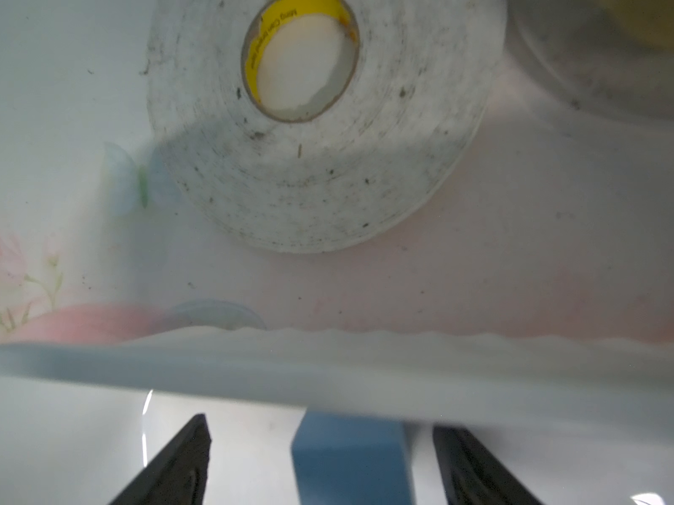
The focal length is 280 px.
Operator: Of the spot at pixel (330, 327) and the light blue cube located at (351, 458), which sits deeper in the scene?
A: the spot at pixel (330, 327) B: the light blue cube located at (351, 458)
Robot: A: the spot at pixel (330, 327)
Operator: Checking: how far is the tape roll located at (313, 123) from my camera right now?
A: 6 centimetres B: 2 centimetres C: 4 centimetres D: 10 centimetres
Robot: D: 10 centimetres
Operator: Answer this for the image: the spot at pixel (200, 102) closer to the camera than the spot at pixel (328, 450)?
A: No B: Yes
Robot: A: No
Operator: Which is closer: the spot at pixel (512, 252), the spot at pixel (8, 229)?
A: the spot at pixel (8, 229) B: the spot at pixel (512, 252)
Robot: B: the spot at pixel (512, 252)
